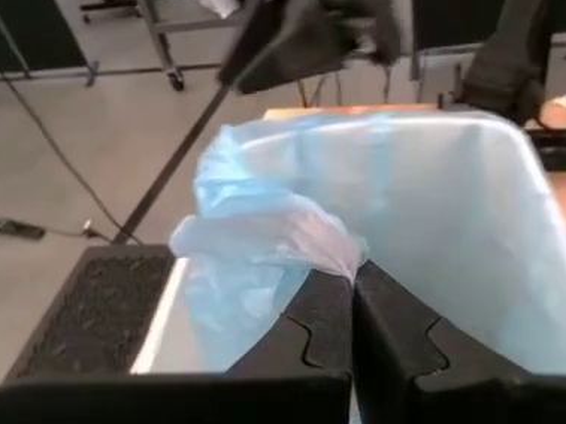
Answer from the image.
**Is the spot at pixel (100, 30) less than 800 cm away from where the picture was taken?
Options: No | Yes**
Yes

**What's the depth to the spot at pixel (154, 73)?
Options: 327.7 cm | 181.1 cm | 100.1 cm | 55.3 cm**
327.7 cm

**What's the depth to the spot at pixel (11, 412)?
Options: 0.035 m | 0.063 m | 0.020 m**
0.035 m

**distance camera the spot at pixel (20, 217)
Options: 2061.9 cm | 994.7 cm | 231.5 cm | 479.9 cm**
231.5 cm

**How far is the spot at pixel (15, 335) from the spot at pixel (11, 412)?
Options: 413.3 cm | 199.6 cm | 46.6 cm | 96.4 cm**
199.6 cm

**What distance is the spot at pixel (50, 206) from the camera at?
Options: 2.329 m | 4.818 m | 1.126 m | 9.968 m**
2.329 m

